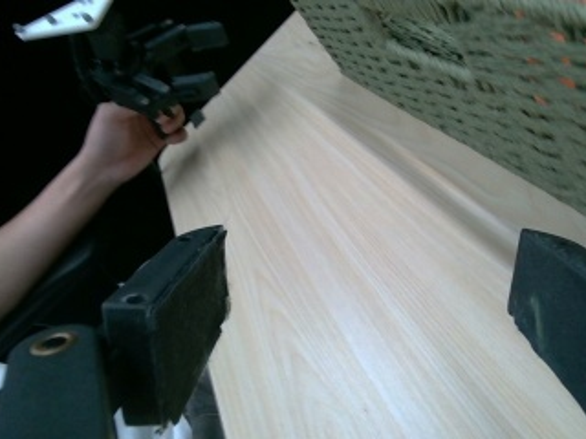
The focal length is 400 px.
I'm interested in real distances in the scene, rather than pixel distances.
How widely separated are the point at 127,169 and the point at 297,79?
0.228m

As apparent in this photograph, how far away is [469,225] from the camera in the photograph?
22.5 cm

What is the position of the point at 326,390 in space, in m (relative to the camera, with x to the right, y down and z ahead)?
(0.020, 0.101, 0.234)

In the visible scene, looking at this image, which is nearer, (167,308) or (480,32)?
(167,308)

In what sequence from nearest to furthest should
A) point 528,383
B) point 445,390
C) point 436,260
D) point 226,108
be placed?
point 528,383
point 445,390
point 436,260
point 226,108

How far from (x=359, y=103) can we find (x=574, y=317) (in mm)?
313

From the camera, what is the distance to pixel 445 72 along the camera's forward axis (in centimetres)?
19.9

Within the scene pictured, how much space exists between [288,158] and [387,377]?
0.236m

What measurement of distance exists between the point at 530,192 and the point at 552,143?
5.5 centimetres

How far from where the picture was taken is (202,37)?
0.443 metres

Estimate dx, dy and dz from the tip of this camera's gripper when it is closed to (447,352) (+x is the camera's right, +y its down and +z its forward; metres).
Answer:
(0.061, 0.062, 0.087)

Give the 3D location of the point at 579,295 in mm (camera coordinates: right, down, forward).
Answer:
(54, 14, 70)

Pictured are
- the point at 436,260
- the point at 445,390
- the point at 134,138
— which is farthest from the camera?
the point at 134,138

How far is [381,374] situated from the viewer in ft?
0.710

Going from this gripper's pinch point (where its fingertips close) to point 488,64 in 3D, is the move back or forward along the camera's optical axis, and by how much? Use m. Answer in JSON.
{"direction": "forward", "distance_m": 0.049}

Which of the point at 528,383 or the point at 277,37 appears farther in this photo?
the point at 277,37

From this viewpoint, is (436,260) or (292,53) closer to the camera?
(436,260)

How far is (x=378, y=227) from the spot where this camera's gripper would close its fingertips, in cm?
16.4

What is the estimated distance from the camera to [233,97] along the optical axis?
0.558 m

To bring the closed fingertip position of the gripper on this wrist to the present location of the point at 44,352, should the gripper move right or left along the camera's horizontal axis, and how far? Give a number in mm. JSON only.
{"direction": "left", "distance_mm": 56}

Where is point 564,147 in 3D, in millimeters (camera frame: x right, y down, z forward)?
(113, -30, 155)

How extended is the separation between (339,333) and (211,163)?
0.311m

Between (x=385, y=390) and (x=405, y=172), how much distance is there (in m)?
0.147

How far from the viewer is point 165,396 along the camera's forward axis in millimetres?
70

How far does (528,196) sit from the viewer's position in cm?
21.0

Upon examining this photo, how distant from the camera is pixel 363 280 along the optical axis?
0.256m

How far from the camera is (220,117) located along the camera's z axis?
548 mm
